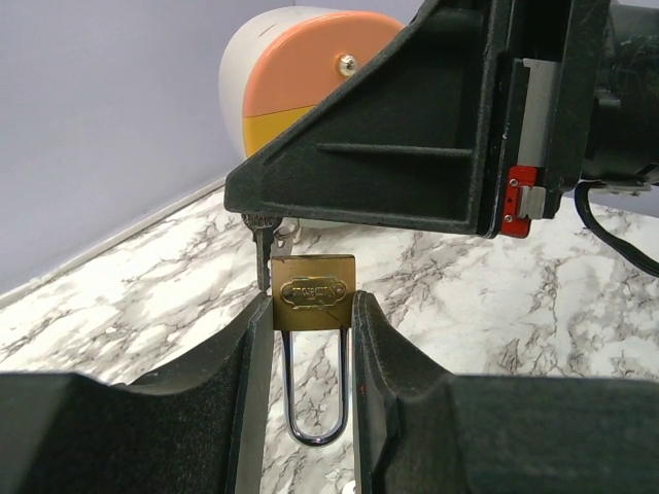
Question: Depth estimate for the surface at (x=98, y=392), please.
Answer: 1.3 inches.

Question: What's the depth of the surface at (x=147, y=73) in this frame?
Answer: 21.8 inches or so.

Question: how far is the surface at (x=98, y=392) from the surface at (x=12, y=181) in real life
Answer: It comes to 22.6 inches.

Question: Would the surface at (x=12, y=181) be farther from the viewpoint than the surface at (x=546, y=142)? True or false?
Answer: True

